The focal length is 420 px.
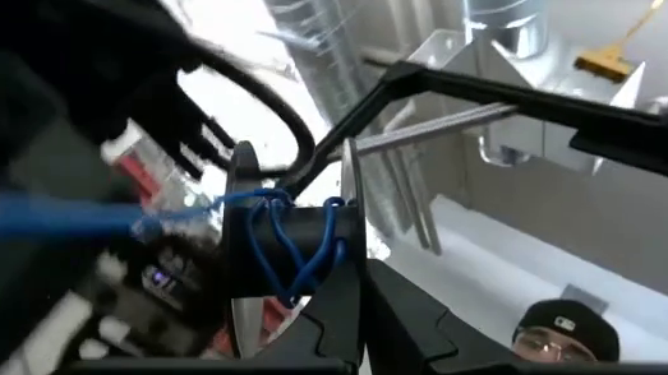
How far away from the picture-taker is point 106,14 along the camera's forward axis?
0.129 metres

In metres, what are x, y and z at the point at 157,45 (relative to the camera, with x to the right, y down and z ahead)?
(-0.058, -0.047, 0.136)

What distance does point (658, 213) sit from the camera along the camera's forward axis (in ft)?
7.920

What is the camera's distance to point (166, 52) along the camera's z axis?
0.137 meters

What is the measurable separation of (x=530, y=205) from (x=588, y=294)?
74.9 cm

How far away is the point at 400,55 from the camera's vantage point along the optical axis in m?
2.850

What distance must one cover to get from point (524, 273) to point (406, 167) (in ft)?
4.245

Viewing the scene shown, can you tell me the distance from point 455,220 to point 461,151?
0.763m

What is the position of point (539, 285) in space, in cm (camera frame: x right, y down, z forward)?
(158.0, 75.4, 320.1)

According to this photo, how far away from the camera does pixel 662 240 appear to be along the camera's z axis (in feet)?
8.291

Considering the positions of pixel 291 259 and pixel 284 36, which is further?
pixel 284 36

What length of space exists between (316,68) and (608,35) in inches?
69.16

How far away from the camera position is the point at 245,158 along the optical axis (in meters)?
0.133

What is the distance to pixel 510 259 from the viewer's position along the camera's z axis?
3406 mm

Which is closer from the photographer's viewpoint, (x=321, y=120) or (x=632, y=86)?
(x=632, y=86)

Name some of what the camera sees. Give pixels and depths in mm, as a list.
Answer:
- small dark spool (289, 248): 117 mm

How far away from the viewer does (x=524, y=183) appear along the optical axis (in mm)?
3045

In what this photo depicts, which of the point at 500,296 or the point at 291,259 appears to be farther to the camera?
the point at 500,296
